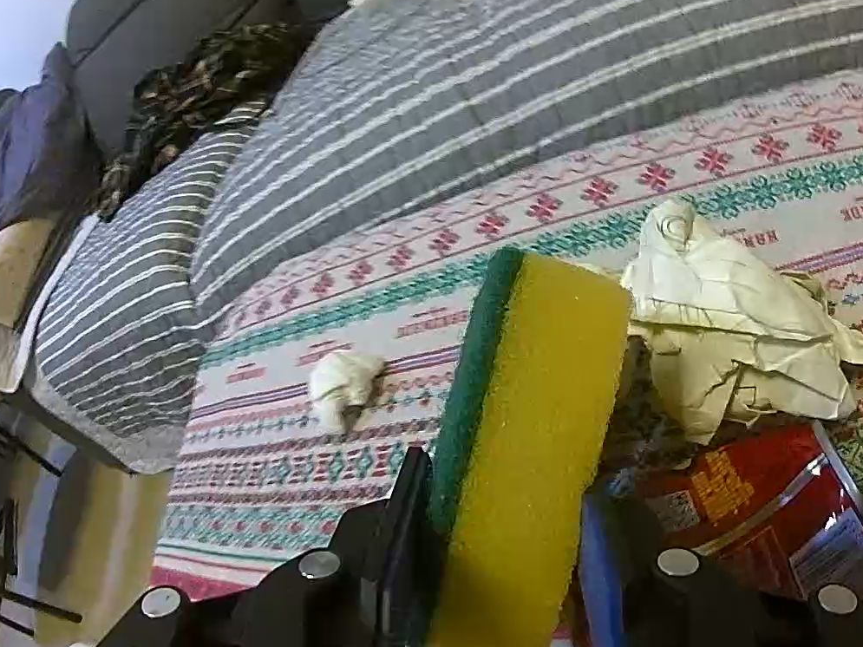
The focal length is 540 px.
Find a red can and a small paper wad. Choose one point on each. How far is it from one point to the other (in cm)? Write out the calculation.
Red can: at (770, 514), depth: about 11.6 cm
Small paper wad: at (344, 380), depth: about 23.9 cm
Difference in the image plane: about 14.0 cm
Depth difference = 23.9 - 11.6 = 12.3 cm
Distance = sqrt(difference in the image plane^2 + depth difference^2) = sqrt(14.0^2 + 12.3^2) = 18.6 cm
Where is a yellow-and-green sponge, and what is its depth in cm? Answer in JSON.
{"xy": [523, 443], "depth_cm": 9.8}
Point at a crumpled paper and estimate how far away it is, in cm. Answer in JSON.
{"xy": [734, 332], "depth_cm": 11.9}
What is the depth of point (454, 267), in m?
0.268
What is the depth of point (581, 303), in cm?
10.3
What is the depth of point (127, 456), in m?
0.718
